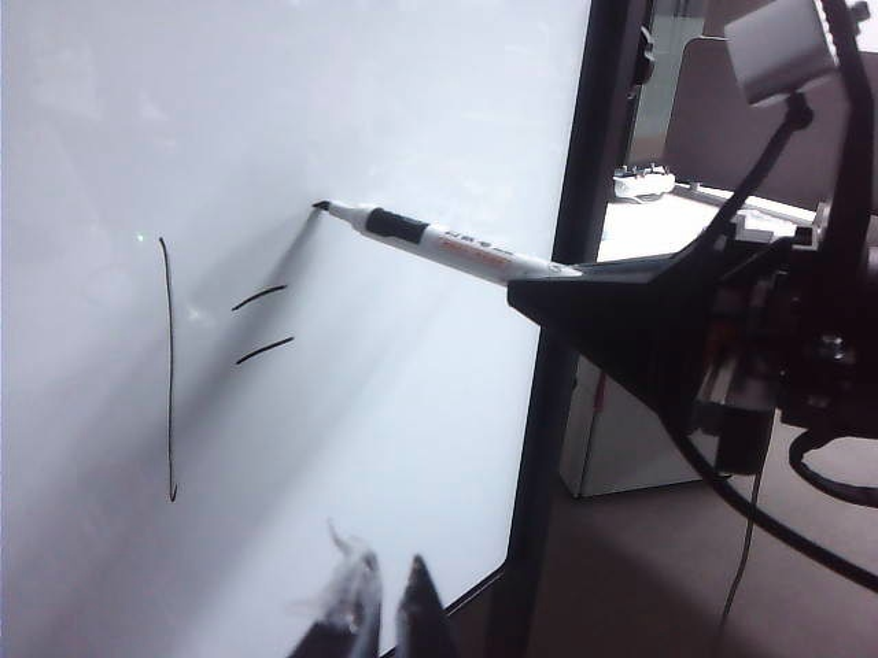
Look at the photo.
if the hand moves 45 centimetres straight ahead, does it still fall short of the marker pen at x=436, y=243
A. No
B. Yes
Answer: A. No
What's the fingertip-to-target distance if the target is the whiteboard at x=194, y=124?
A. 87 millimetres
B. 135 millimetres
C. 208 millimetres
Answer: C. 208 millimetres
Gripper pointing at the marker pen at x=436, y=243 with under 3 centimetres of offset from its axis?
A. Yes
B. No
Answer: A. Yes
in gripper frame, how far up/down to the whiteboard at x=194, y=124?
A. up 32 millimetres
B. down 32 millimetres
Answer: A. up 32 millimetres
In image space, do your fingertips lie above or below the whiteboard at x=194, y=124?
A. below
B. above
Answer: A. below
